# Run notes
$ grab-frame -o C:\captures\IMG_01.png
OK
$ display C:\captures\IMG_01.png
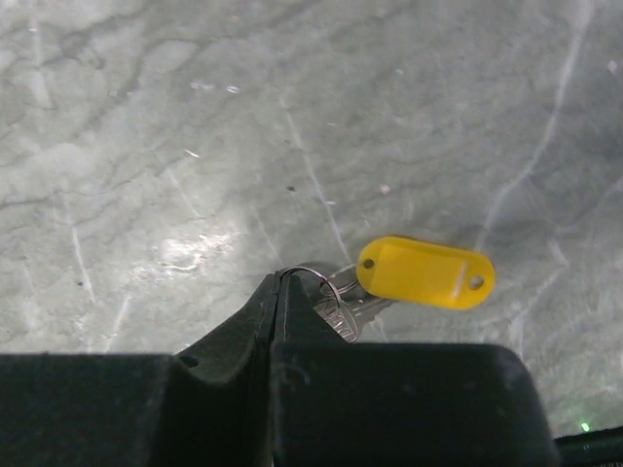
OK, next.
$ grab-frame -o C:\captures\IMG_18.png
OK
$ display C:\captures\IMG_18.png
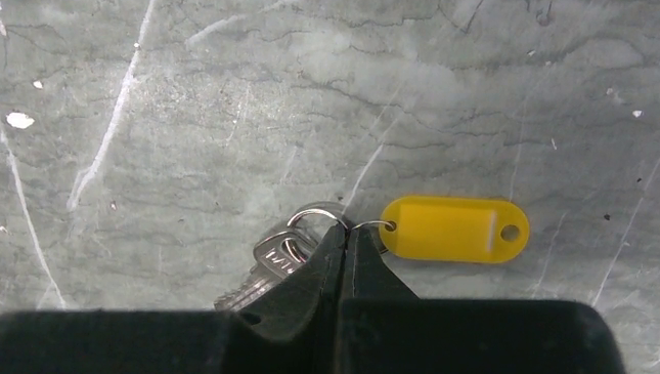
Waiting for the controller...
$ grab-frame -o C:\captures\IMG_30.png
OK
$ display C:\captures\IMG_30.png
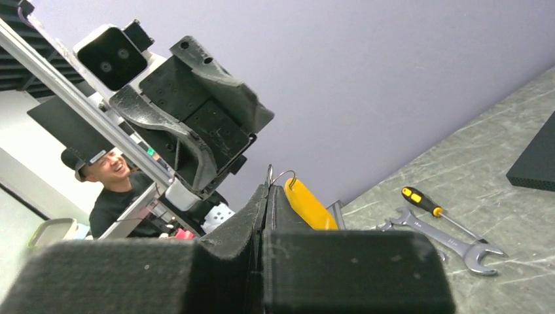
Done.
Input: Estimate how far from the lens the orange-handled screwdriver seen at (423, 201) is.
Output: 53.8 cm.
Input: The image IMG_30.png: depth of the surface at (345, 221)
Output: 69.5 cm.
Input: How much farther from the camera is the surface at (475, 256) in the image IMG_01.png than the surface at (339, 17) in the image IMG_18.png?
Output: 2.0 cm.
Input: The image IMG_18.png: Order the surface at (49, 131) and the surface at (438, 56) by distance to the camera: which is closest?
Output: The surface at (438, 56).
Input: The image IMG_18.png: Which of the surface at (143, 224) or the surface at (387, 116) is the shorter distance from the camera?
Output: The surface at (387, 116).
